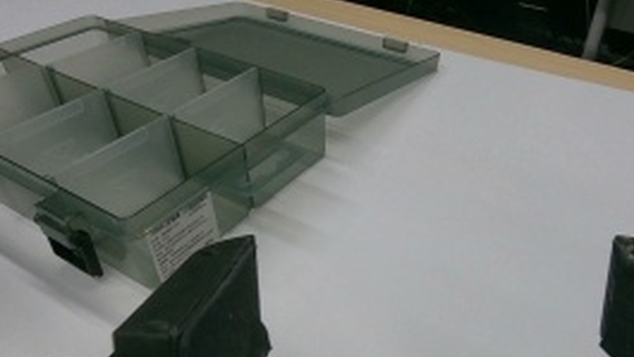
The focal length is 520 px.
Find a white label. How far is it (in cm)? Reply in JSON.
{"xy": [185, 233], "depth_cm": 22.0}
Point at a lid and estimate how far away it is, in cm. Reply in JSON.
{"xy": [360, 63], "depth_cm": 38.6}
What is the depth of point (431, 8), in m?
1.909
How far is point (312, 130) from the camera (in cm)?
27.6
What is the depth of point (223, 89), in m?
0.275
